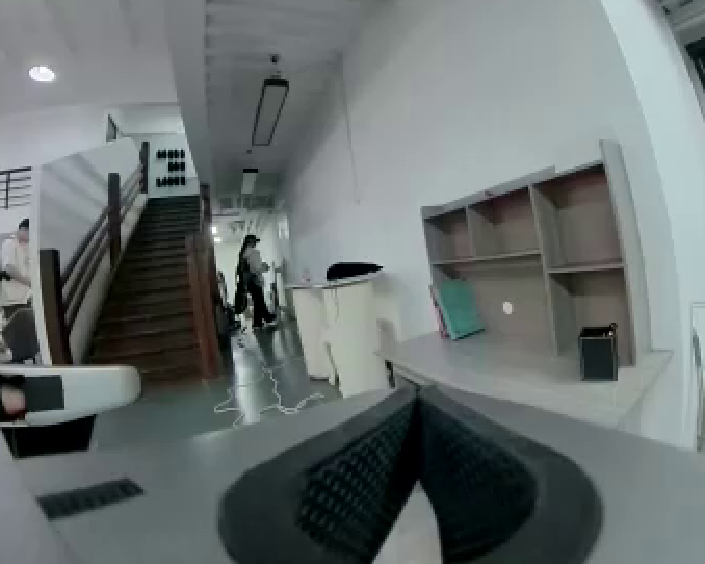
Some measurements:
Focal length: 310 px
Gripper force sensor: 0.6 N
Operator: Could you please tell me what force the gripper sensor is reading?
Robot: The gripper force sensor reads 0.6 N.
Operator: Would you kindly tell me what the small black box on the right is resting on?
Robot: The small black box is on the desk with the shelves.
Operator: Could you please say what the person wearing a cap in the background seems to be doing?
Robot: Standing or walking in the hallway
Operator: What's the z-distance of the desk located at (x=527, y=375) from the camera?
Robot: About 0.79m
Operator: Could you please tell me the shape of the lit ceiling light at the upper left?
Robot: Round
